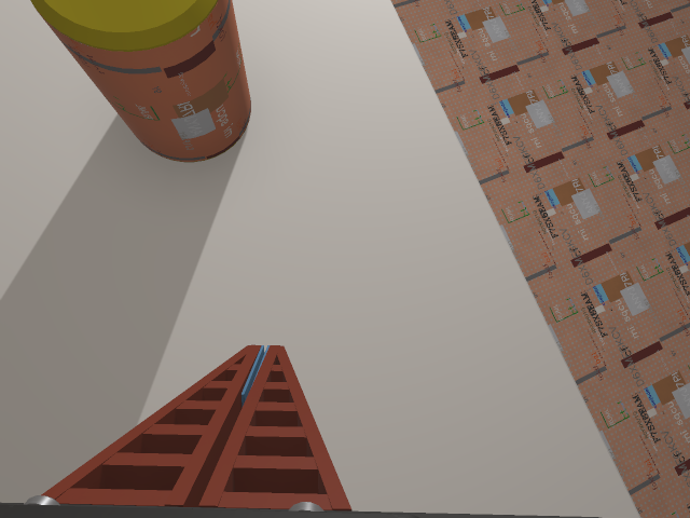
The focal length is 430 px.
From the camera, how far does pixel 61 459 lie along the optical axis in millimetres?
224

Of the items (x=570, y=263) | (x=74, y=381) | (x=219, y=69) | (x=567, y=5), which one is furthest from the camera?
(x=567, y=5)

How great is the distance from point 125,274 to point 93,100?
110 millimetres

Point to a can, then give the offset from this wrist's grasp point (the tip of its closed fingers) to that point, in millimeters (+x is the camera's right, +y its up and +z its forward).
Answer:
(162, 68), offset (-52, 101, 58)

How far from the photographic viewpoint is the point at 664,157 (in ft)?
4.196

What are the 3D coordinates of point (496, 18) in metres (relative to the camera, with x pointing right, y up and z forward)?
(0.460, 0.728, 1.302)

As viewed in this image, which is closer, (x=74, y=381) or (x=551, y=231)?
(x=74, y=381)

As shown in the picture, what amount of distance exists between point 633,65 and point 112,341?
1627 millimetres

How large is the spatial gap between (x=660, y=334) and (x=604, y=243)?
11.20 inches

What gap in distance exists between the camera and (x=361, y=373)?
24.9 cm

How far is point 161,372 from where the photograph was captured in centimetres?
23.7

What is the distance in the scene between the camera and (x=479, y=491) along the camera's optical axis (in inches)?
9.63

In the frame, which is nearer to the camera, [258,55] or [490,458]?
[490,458]

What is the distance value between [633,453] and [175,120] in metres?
1.343

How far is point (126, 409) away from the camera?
0.232 metres

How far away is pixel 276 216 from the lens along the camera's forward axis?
0.261 meters

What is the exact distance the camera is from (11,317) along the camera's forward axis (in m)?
0.234

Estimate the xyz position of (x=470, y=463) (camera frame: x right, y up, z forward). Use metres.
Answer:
(0.072, -0.118, 0.247)
